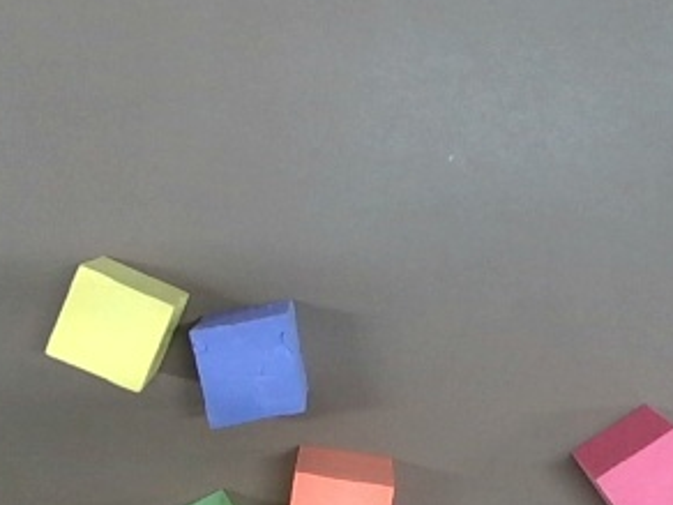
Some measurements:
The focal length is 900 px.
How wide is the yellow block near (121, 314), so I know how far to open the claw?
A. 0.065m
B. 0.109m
A
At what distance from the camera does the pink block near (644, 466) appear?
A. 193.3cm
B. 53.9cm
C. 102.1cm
B
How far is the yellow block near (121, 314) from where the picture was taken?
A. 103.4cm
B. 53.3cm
B
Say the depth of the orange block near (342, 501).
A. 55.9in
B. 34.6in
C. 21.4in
C
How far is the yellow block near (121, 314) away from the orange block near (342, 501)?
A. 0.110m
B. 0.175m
B
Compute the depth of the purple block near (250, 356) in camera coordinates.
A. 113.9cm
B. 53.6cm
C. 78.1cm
B
